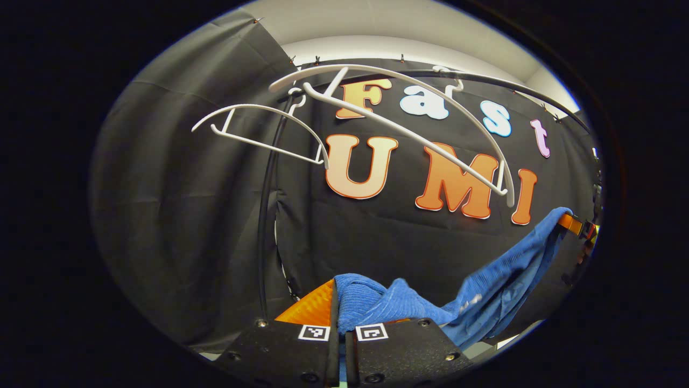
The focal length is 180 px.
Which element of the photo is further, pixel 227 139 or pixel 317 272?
pixel 317 272

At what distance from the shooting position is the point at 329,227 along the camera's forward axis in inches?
29.32

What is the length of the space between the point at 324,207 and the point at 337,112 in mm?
518

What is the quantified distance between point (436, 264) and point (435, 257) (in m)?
0.037

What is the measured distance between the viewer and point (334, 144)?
28.75 inches

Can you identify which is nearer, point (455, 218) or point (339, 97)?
point (455, 218)

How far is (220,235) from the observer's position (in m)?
0.525

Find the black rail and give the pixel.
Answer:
[511,85]

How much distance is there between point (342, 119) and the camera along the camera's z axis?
730 millimetres

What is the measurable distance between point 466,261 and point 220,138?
109.3 centimetres

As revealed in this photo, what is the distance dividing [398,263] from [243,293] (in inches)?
29.11

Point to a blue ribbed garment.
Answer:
(473, 291)

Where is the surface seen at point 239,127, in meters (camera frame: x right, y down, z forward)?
(-0.427, -0.320, 0.561)

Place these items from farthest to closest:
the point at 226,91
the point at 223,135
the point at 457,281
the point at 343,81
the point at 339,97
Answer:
the point at 339,97
the point at 457,281
the point at 226,91
the point at 343,81
the point at 223,135

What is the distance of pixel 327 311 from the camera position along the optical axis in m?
0.085

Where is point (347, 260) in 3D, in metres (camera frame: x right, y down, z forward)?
(0.017, 0.317, 0.711)

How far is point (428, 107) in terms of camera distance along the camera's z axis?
0.592 meters

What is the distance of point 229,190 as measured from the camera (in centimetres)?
56.9

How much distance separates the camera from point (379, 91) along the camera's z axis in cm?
66.7
